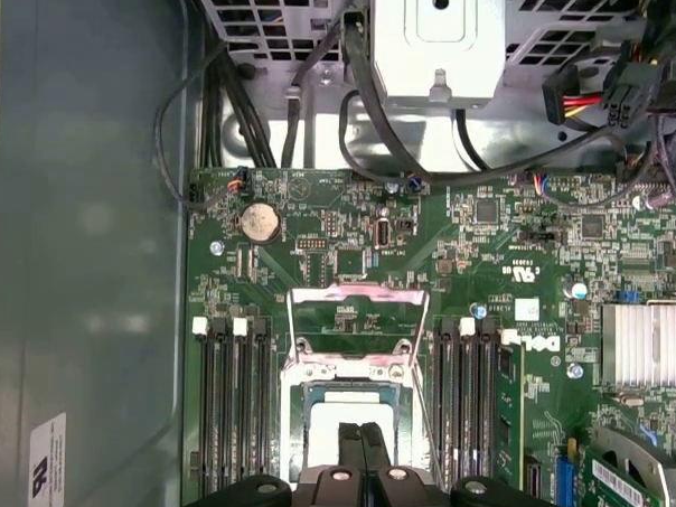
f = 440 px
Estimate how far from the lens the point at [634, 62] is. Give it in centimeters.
15.9 centimeters.
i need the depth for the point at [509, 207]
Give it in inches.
9.5 inches.
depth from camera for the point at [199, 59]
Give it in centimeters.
24.1 centimeters.
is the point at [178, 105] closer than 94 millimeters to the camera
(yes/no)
No.
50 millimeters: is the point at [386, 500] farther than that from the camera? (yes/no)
Yes.
